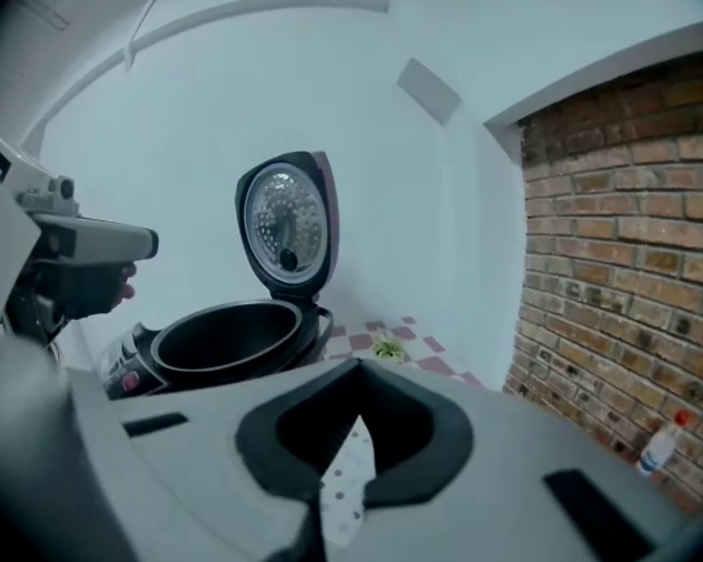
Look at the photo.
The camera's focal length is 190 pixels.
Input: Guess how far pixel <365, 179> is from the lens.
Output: 0.575 meters.
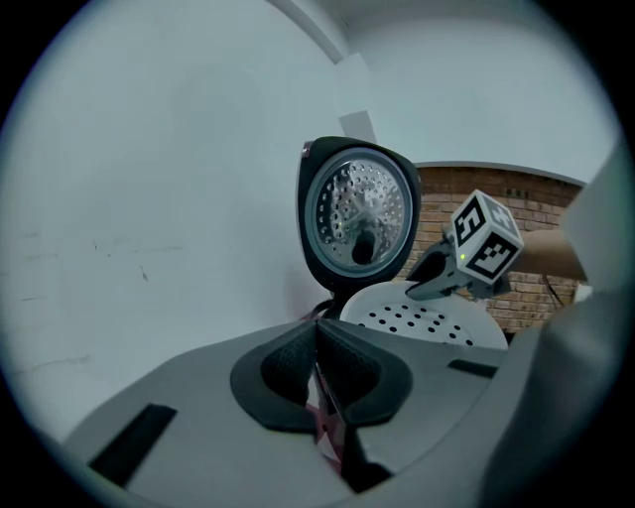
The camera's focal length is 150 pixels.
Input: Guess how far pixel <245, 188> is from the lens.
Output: 0.304 meters.
